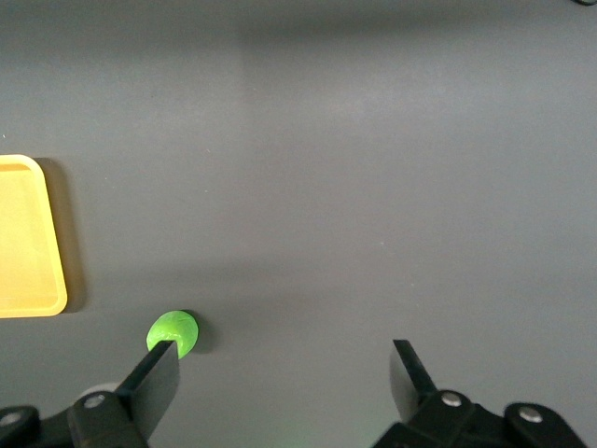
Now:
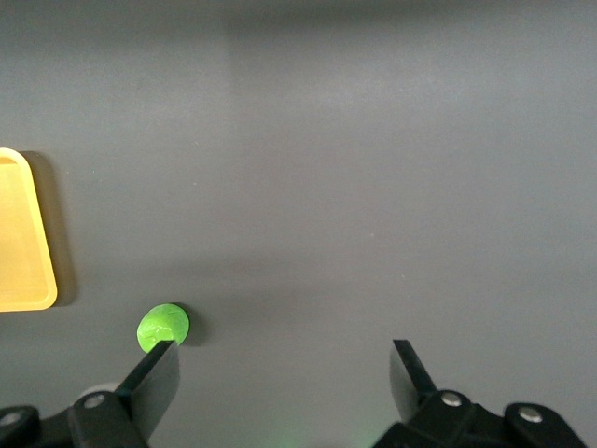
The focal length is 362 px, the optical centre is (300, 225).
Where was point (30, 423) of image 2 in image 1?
on the gripper
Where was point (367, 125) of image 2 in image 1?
[378, 134]
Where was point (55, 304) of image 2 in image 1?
[65, 310]
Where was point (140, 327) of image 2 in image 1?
[150, 333]
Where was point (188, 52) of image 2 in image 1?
[202, 62]
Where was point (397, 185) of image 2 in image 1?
[407, 193]
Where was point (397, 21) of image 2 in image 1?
[408, 33]
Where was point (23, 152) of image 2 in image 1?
[37, 159]
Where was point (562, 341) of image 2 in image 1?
[571, 349]
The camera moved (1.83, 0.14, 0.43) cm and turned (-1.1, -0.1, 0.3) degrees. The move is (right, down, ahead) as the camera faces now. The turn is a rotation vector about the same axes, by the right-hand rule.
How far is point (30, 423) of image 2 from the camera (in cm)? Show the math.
Match in image 1: it moves with the camera, so can't triangulate
Depth ~ 9.8 cm
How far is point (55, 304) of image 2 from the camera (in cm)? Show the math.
Match in image 1: (65, 310)
Lens distortion: small
Without the rotation = (65, 310) rotated by (1.1, 0.1, -0.3) degrees = (67, 304)
Parallax in x = 67 - 55 = 12 px
Pixels from centre = 67 - 300 = -233 px
Depth = (focal length * move right - pixels from centre * move ahead) / parallax = (362 * 1.83 - (-233) * 0.43) / 12 = (662.46 - (-100.19)) / 12 = 762.65 / 12 = 63.6 cm
